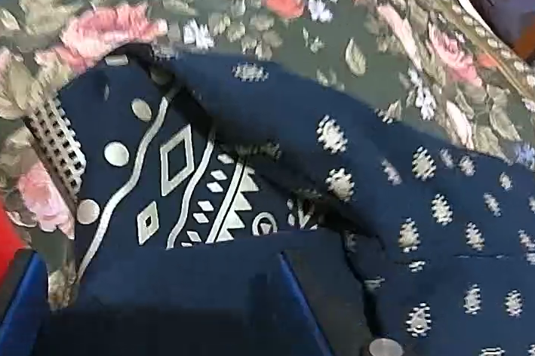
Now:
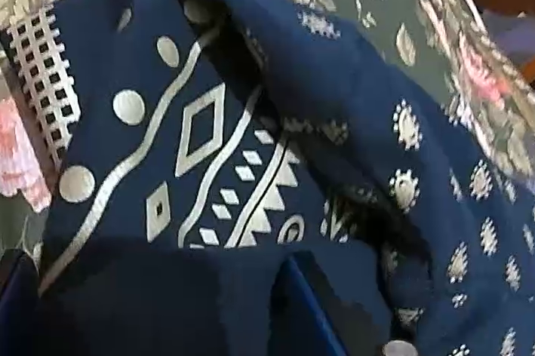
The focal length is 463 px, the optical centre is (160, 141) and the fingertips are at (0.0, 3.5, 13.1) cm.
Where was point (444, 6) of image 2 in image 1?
[409, 3]
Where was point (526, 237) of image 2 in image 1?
[488, 203]
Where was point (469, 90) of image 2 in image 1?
[443, 76]
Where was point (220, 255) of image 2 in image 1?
[198, 249]
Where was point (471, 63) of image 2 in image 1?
[445, 49]
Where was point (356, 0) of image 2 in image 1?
[303, 30]
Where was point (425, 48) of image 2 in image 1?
[376, 55]
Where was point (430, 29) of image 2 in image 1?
[384, 34]
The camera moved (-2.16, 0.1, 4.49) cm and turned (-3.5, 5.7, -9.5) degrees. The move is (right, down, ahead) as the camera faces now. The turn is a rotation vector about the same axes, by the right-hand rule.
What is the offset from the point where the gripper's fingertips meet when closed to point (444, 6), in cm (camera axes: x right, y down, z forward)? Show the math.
In image 1: (409, 3)
Lens distortion: too large to triangulate
Depth ≈ 25.0 cm
Right of the camera ≈ 18.5 cm
Down from the camera ≈ -8.8 cm
Offset = (right, down, depth) - fingertips = (18.5, -8.8, 25.0) - (0.0, 3.5, 13.1) = (18.5, -12.3, 11.9) cm
Between the fingers? no
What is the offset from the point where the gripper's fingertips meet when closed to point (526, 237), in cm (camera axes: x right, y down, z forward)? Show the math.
In image 1: (488, 203)
Lens distortion: too large to triangulate
Depth ≈ 14.0 cm
Right of the camera ≈ 14.7 cm
Down from the camera ≈ 3.8 cm
Offset = (right, down, depth) - fingertips = (14.7, 3.8, 14.0) - (0.0, 3.5, 13.1) = (14.7, 0.3, 0.9) cm
Between the fingers? no
